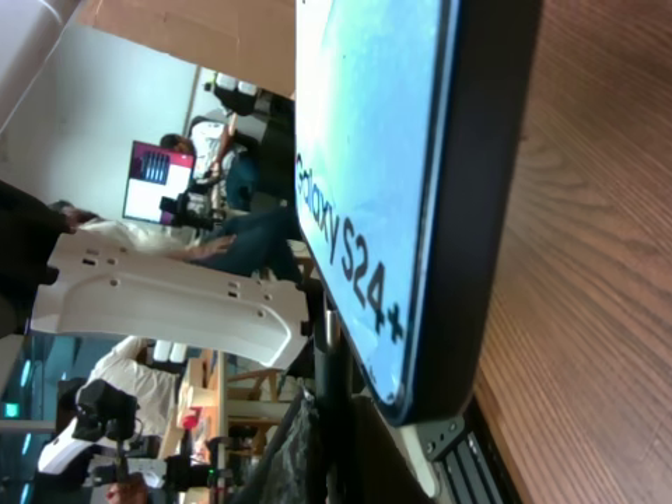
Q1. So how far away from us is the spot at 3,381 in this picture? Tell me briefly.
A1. The depth is 408.4 centimetres.

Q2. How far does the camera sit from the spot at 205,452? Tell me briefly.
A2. It's roughly 154.3 centimetres from the lens.

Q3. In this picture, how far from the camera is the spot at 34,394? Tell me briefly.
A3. The depth is 413.0 centimetres.

